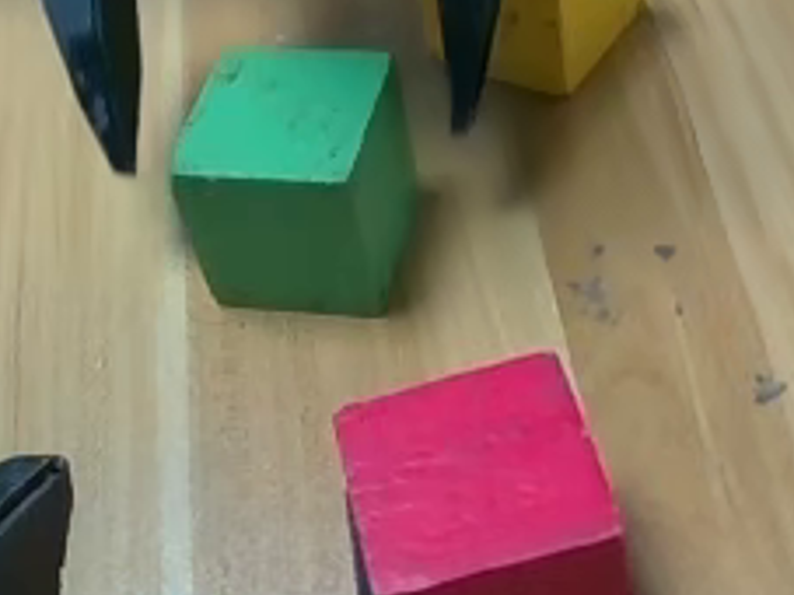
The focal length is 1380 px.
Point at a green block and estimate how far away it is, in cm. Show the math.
Position in the image: (299, 180)
Opposite edges: (293, 50), (293, 309)
Size in pixels = 309 - 50 = 259 px
Physical size ~ 5.6 cm
Distance from the camera = focal length * physical size / size in pixels = 1380 * 5.6 / 259 = 29.8 cm
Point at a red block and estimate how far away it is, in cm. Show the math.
Position in the image: (484, 505)
Opposite edges: (366, 566), (611, 494)
Size in pixels = sqrt((611 - 366)**2 + (566 - 494)**2) = 255 px
Physical size ~ 4.1 cm
Distance from the camera = focal length * physical size / size in pixels = 1380 * 4.1 / 255 = 22.2 cm
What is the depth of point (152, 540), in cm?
27.8
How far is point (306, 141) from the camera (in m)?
0.284
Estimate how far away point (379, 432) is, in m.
0.235
